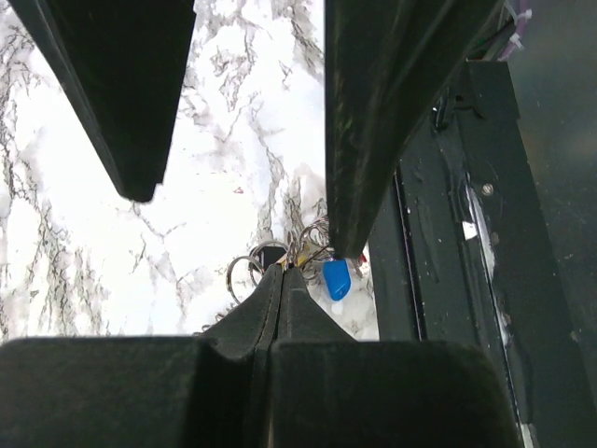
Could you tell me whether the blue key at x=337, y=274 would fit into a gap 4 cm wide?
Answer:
yes
